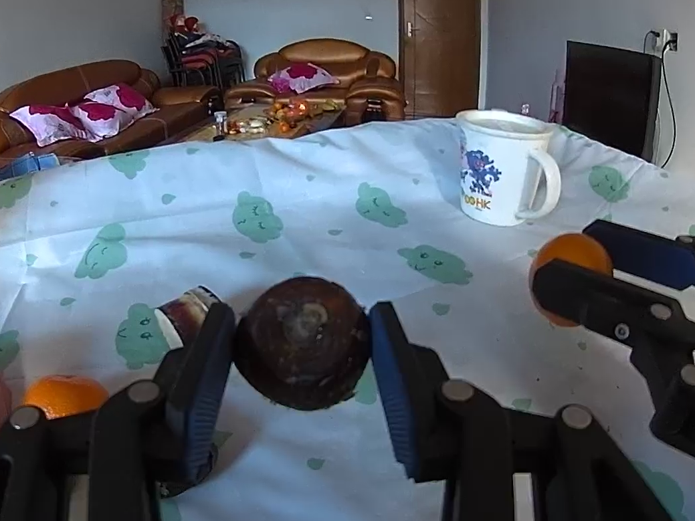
> Numbering the items starting from the image's left edge, which gets number 1, the dark brown round fruit at (303, 345) or the orange at (578, 249)?
the dark brown round fruit
> If this image had been mistakenly mirrored left-to-right, on which side of the dark brown round fruit at (303, 345) would the orange at (578, 249) appear, right or left?
left
> Does a band rising from the image's bottom edge touch the orange at (578, 249) before it touches the dark brown round fruit at (303, 345)?
no
